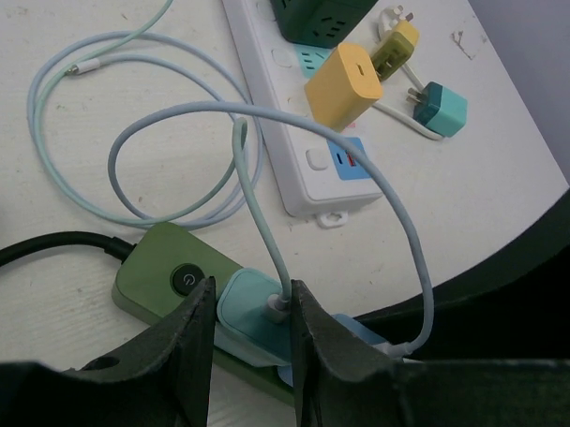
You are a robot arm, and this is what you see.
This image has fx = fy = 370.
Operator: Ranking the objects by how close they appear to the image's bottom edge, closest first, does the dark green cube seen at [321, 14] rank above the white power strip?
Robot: no
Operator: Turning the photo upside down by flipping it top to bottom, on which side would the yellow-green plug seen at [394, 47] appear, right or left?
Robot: right
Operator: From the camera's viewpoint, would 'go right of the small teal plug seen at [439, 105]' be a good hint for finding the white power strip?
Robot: no
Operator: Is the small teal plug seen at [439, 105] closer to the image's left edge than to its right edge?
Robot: no
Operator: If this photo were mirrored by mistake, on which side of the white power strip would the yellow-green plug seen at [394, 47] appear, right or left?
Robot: left
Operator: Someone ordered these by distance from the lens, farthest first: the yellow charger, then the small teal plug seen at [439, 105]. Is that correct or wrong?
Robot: wrong
